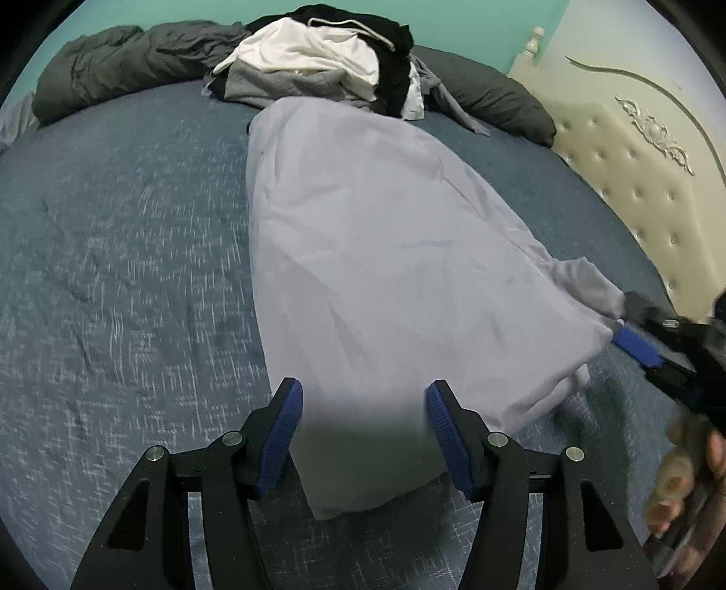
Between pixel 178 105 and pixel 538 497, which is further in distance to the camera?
pixel 178 105

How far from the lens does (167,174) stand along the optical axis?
8.22 inches

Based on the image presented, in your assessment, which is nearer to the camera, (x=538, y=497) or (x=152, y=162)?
(x=538, y=497)

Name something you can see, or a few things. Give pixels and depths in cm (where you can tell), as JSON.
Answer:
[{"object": "cream tufted headboard", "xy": [635, 159]}, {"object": "blue bed cover", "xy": [114, 272]}, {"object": "pale grey garment", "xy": [386, 236], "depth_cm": 16.7}]

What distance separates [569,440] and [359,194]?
28.0 cm

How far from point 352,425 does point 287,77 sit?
18.93 inches

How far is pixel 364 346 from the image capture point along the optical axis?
132 mm

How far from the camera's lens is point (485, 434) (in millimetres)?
79

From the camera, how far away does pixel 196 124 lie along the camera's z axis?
279 mm

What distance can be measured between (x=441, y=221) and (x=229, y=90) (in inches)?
17.67

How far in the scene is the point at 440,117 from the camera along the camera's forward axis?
23.07 inches

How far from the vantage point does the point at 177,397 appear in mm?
125

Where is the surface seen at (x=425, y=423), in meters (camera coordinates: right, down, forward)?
(0.029, 0.051, 0.123)

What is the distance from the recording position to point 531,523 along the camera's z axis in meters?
0.132

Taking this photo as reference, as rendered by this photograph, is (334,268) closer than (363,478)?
No

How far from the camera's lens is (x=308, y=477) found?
11.5 cm

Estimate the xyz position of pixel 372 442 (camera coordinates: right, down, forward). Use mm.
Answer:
(3, 59, 120)

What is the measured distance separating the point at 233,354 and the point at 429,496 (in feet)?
0.468
